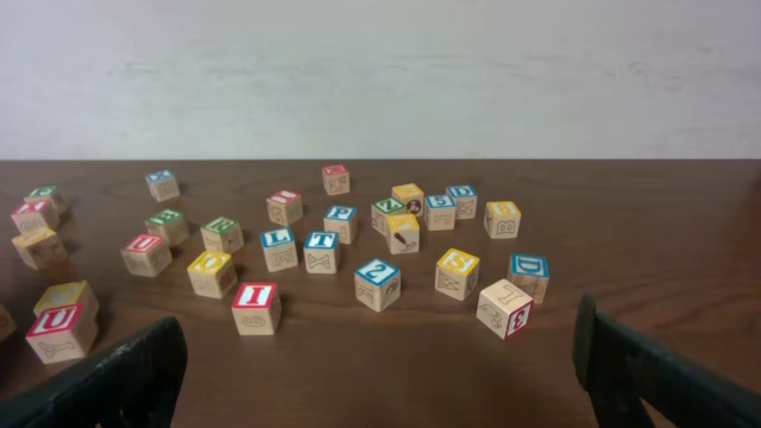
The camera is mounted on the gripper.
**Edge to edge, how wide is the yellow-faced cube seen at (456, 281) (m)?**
About 0.038 m.

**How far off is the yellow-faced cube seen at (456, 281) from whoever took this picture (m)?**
Depth: 0.341 m.

